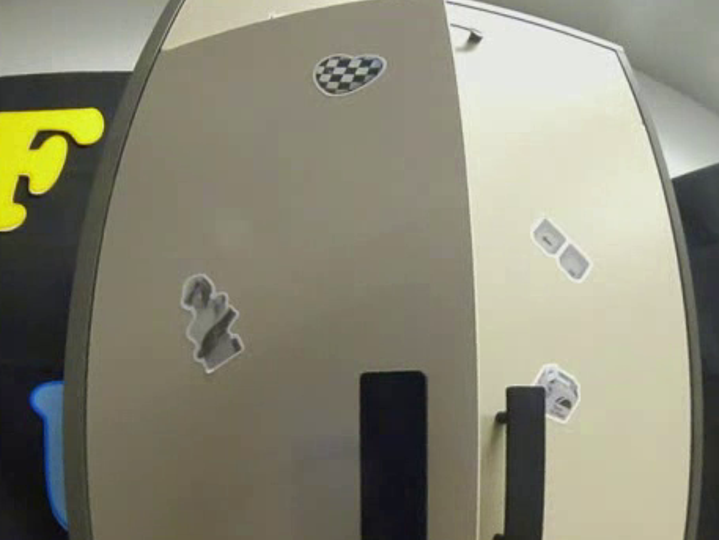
### Camera distance of pixel (716, 310)?
A) 561 mm
B) 1049 mm
B)

### Any idea how far pixel (557, 54) is from pixel (716, 310)?
A) 469 mm
B) 942 mm
B)

### Please compute the straight-line distance between pixel (24, 370) and pixel (691, 99).
A) 2632 mm
B) 5308 mm
A)

